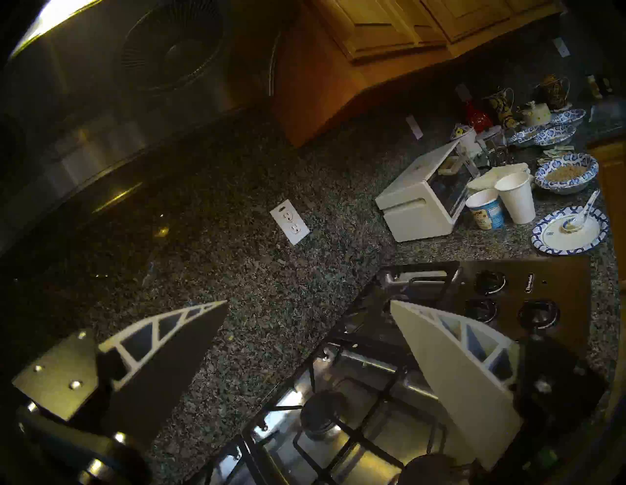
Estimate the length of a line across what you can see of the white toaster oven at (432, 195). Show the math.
Actual span ≈ 32.7 cm
Edges: (384, 216), (472, 178)
Span in pixels = √((472 - 384)² + (216 - 178)²) = 96 px
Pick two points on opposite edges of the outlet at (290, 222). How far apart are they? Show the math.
Actual span ≈ 11.1 cm
Edges: (278, 205), (302, 238)
Span in pixels = √((302 - 278)² + (238 - 205)²) = 41 px
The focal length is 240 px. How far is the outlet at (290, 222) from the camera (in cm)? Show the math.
Distance from the camera = focal length × actual span / span in pixels = 240 × 11.1 / 41 = 65.0 cm
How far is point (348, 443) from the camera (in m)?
0.326
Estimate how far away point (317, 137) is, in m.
0.733
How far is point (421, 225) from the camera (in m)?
0.731
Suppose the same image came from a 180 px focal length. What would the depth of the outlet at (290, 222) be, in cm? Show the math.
Distance from the camera = focal length × actual span / span in pixels = 180 × 11.1 / 41 = 48.7 cm
